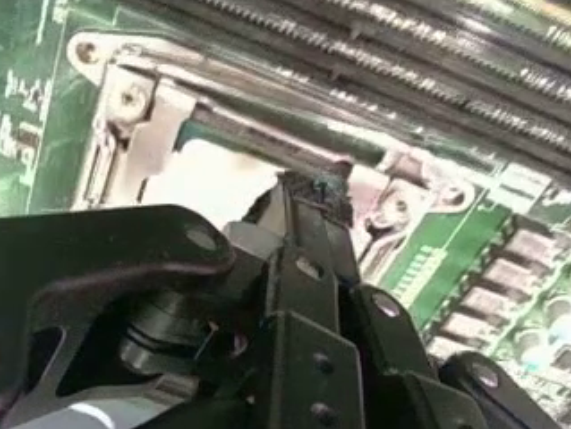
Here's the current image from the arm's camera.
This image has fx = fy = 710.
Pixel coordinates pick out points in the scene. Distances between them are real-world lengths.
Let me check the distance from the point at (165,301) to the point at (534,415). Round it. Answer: 0.06 m.
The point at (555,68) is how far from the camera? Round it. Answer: 0.15 m.
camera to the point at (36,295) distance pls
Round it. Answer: 0.08 m.
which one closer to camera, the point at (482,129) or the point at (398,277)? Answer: The point at (482,129).
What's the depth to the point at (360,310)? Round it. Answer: 0.12 m.
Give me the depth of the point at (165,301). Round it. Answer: 0.10 m.
